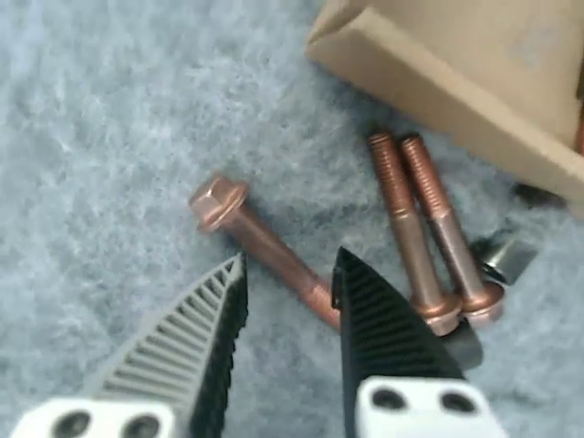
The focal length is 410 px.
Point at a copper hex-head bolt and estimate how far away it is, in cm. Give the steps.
Pixel: (481, 296)
Edges: (419, 135), (491, 322)
Apparent span = √((491 - 419)² + (322 - 135)²) = 200 px
Real span ≈ 7.2 cm
Distance = focal length · real span / apparent span = 410 · 7.2 / 200 = 14.8 cm
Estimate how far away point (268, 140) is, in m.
0.139
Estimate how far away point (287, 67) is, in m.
0.138
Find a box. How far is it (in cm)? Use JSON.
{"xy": [485, 72], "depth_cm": 14.4}
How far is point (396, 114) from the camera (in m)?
0.145
